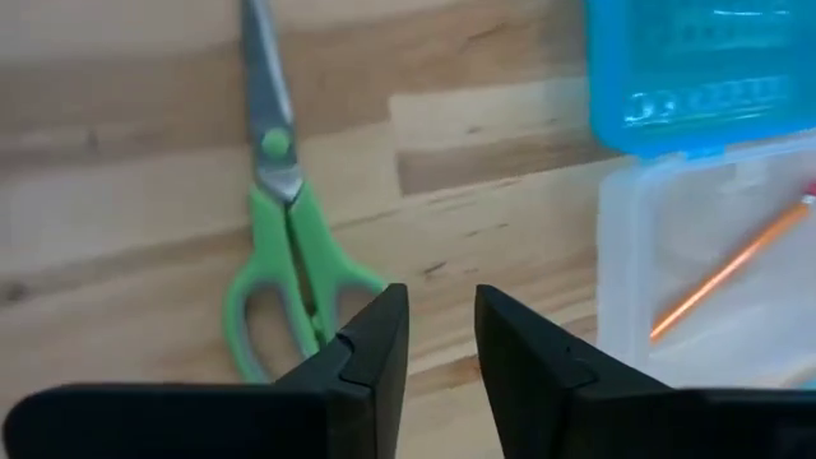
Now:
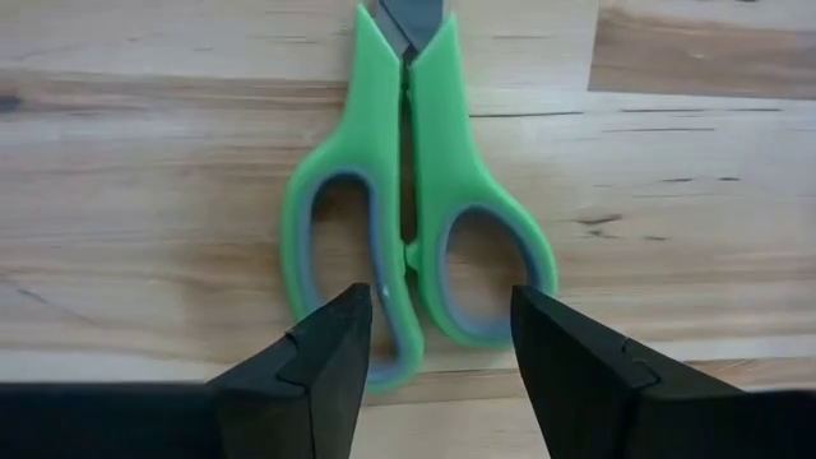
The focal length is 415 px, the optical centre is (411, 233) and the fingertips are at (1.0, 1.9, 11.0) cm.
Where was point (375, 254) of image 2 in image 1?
[292, 327]
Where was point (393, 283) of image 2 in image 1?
[306, 342]
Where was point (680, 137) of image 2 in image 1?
[464, 209]
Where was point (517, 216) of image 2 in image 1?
[376, 283]
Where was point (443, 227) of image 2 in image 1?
[331, 300]
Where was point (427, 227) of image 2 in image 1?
[322, 303]
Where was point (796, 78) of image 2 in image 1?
[518, 164]
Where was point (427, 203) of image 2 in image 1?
[317, 288]
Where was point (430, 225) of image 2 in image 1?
[323, 301]
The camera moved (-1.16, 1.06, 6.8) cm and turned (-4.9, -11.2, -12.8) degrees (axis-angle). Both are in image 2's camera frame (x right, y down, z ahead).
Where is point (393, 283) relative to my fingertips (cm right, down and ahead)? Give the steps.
In image 1: (306, 342)
Lens distortion: small
Corrected for the turn = (306, 342) rotated by (4.9, 11.2, 12.8) degrees = (373, 286)
Shift in x = 373 − 393 = -20 px
Pixels from centre = 373 − 411 = -38 px
Depth = (focal length × move right − pixels from centre × move ahead) ÷ shift = (415 × (-1.16) − (-38) × 6.8) ÷ (-20) = (-481.4 − (-258.4)) ÷ (-20) = -223 ÷ (-20) = 11.2 cm
Right of the camera = (x − centre x) × depth ÷ focal length = (393 − 411) × 11.2 ÷ 415 = -0.5 cm
Down from the camera = (y − centre y) × depth ÷ focal length = (283 − 233) × 11.2 ÷ 415 = 1.3 cm
From the fingertips = (right, down, depth) − fingertips = (-0.5, 1.3, 11.2) − (1.0, 1.9, 11.0) = (-1.5, -0.6, 0.2) cm
Between the fingers? yes
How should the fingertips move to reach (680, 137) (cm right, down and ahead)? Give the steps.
In image 1: (464, 209)
Lens distortion: small
Corrected for the turn = (464, 209) rotated by (4.9, 11.2, 12.8) degrees = (558, 194)
Shift in x = 558 − 680 = -122 px
Pixels from centre = 558 − 411 = 147 px
Depth = (focal length × move right − pixels from centre × move ahead) ÷ shift = (415 × (-1.16) − 147 × 6.8) ÷ (-122) = (-481.4 − 999.6) ÷ (-122) = -1481 ÷ (-122) = 12.1 cm
Right of the camera ≈ 8.0 cm
Down from the camera ≈ -2.8 cm
From the fingertips = (right, down, depth) − fingertips = (8.0, -2.8, 12.1) − (1.0, 1.9, 11.0) = (7.0, -4.7, 1.1) cm
Between the fingers? no
